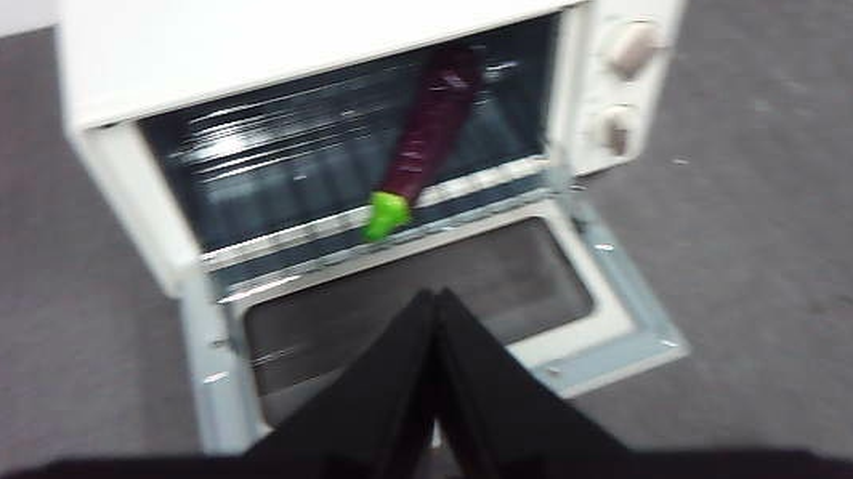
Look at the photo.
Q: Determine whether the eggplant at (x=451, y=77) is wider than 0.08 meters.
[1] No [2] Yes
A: [1] No
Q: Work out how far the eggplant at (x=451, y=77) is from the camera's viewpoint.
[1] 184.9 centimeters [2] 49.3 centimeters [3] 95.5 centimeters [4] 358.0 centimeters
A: [2] 49.3 centimeters
